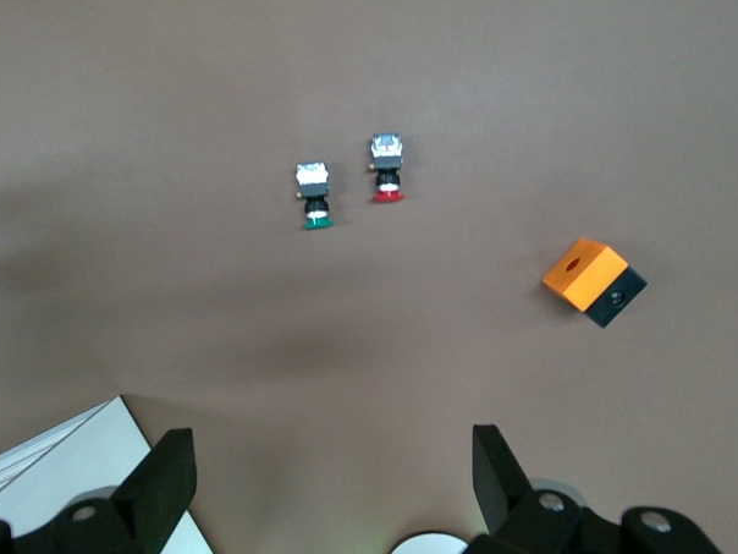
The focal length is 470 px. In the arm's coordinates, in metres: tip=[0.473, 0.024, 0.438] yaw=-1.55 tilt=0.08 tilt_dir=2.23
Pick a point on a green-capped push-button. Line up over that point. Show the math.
Green-capped push-button: at (313, 193)
Where the gripper would land: (376, 252)
Gap right in the image ~ -0.074 m
Gap up in the image ~ 0.076 m
Image right, in the arm's axes = (cos(yaw), sin(yaw)) = (cos(-1.55), sin(-1.55)) = (0.021, -1.000)
Image up, in the arm's axes = (-sin(yaw), cos(yaw)) = (1.000, 0.021)
Move = gap right * image right + gap up * image up = -0.074 * (0.021, -1.000) + 0.076 * (1.000, 0.021) = (0.074, 0.076) m
Goal = tip + move = (0.473, 0.024) + (0.074, 0.076) = (0.547, 0.100) m
Length of the move = sqrt(0.074**2 + 0.076**2) = 0.106 m
Lined up before the move (within 0.02 m)? 0.106 >= 0.02, so no
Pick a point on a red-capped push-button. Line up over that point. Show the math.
Red-capped push-button: at (387, 169)
Where the gripper would land: (376, 252)
Gap right in the image ~ 0.015 m
Gap up in the image ~ 0.104 m
Image right, in the arm's axes = (cos(yaw), sin(yaw)) = (cos(-1.55), sin(-1.55)) = (0.021, -1.000)
Image up, in the arm's axes = (-sin(yaw), cos(yaw)) = (1.000, 0.021)
Move = gap right * image right + gap up * image up = 0.015 * (0.021, -1.000) + 0.104 * (1.000, 0.021) = (0.104, -0.013) m
Goal = tip + move = (0.473, 0.024) + (0.104, -0.013) = (0.577, 0.011) m
Length of the move = sqrt(0.104**2 + (-0.013)**2) = 0.105 m
Lined up before the move (within 0.02 m)? 0.105 >= 0.02, so no
